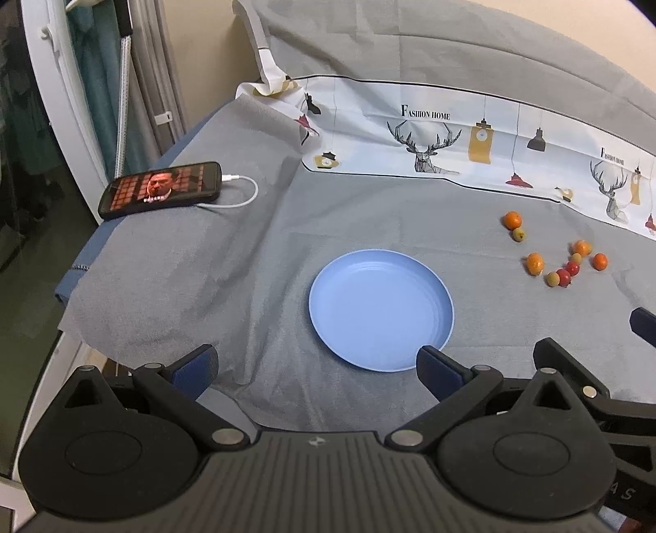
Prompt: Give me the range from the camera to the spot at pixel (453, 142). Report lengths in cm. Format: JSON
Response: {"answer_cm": 65.0}

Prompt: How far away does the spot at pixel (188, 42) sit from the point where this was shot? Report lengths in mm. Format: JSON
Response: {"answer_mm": 702}

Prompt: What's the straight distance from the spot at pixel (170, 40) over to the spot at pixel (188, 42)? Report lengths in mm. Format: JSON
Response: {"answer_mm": 72}

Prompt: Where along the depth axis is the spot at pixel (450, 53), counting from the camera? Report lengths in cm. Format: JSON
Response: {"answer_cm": 51.0}

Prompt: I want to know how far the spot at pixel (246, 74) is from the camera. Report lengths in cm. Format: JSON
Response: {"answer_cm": 78.0}

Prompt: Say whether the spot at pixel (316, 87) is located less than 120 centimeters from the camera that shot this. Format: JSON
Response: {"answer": true}

